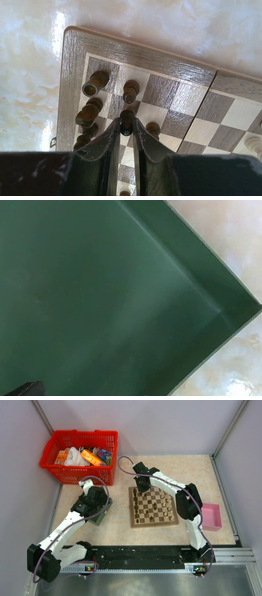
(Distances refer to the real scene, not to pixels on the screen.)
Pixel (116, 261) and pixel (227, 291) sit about 8cm from each other.
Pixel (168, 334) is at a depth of 28cm.
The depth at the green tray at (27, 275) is 27cm.
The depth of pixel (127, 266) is 28cm.
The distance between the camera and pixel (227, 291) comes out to 25cm.
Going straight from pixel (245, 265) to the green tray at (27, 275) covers 15cm.
